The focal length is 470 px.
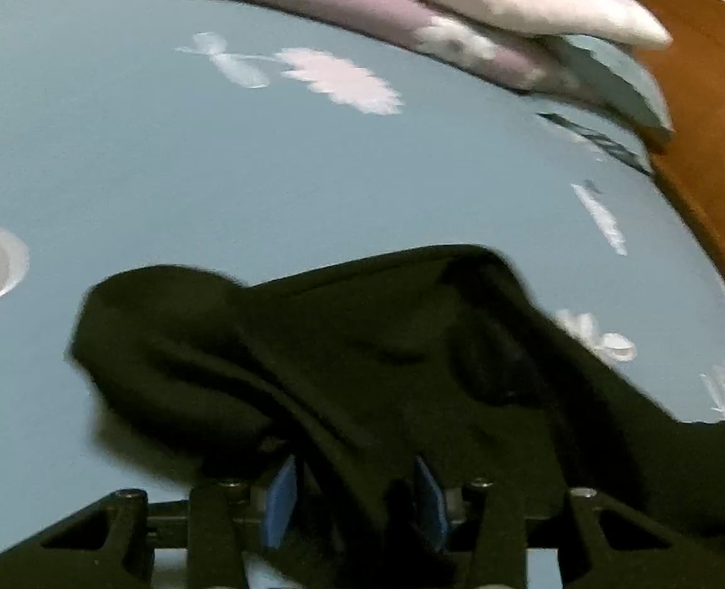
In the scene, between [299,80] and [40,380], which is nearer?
[40,380]

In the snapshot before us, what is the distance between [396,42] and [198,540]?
2.594 feet

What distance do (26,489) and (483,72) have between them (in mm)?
896

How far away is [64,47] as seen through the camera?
337 mm

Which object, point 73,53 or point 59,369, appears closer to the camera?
point 59,369

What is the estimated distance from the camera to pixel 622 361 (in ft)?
1.246

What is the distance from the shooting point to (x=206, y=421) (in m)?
0.150

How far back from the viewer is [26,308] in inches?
7.17

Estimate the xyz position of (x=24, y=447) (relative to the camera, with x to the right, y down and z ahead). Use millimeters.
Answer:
(-135, 56, 145)

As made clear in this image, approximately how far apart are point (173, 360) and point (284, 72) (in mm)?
391

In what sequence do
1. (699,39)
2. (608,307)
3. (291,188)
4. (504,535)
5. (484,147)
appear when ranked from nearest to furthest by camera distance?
(504,535)
(291,188)
(608,307)
(484,147)
(699,39)

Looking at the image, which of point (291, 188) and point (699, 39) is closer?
point (291, 188)

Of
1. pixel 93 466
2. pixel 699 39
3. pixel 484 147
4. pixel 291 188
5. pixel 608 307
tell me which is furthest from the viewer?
pixel 699 39

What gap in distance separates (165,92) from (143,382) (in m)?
0.290

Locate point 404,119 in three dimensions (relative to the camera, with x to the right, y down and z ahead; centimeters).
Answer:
(4.5, -19.1, 48.9)

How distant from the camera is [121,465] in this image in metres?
0.161

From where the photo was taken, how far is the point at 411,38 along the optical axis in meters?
0.705

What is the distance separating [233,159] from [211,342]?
7.73 inches

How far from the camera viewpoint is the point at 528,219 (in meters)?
0.467

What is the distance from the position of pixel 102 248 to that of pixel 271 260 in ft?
0.317

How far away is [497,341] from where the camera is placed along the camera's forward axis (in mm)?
242

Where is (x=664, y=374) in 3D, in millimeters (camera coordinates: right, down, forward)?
(313, 73, 411)

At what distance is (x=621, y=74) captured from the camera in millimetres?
794
